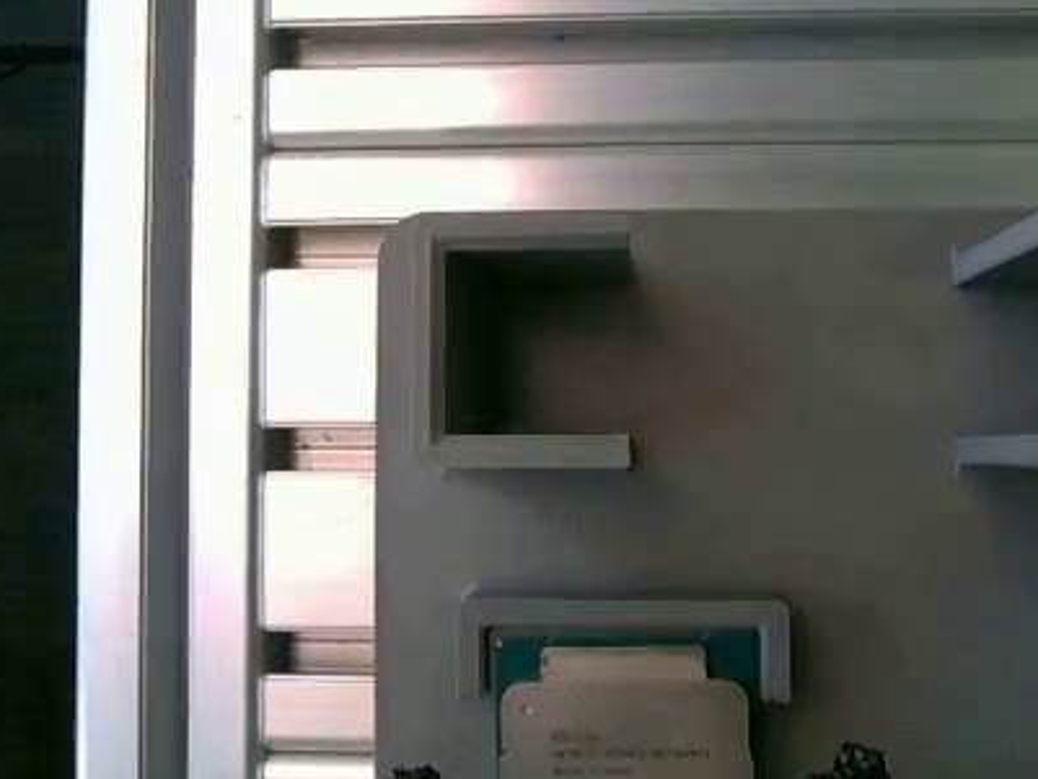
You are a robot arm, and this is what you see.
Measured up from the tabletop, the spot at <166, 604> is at 0.0 centimeters.
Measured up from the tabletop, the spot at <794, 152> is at 0.0 centimeters.
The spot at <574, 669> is 2.1 centimeters above the tabletop.
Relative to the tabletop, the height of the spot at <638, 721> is 2.3 centimeters.
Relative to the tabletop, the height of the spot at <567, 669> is 2.1 centimeters.
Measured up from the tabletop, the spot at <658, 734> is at 2.3 centimeters.
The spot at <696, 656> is 2.0 centimeters above the tabletop.
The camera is 20.0 centimeters above the tabletop.
